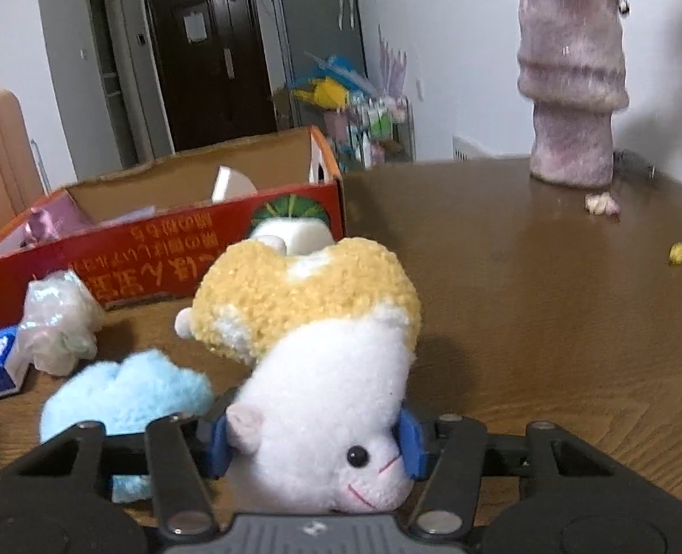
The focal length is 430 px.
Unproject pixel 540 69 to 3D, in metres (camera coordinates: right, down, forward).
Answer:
(0.220, -0.228, 0.390)

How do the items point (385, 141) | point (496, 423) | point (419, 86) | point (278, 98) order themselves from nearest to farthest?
1. point (496, 423)
2. point (419, 86)
3. point (385, 141)
4. point (278, 98)

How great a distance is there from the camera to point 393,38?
1872 mm

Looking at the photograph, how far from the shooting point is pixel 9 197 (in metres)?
0.404

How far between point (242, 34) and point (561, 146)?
4476mm

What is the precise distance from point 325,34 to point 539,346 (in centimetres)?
288.2

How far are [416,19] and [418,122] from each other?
18.84 inches

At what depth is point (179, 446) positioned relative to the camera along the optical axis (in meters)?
0.079

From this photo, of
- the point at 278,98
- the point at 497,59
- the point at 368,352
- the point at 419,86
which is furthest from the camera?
the point at 278,98

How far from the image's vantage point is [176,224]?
0.887ft

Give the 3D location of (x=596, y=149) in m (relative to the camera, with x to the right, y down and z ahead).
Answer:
(0.291, -0.146, 0.406)

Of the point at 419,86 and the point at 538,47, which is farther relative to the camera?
the point at 419,86

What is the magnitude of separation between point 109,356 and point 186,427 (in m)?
0.193

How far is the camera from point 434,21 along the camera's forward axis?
1321 millimetres

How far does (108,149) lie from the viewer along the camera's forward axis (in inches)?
113.59

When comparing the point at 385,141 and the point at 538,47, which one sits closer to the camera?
the point at 538,47

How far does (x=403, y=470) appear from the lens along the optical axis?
0.108 meters

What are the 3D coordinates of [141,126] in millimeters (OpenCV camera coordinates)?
(-1813, -1416, 3466)

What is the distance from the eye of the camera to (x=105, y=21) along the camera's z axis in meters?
2.936

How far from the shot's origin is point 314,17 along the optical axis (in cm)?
248.4

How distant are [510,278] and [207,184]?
0.358 metres

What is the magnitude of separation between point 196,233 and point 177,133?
472.0 cm
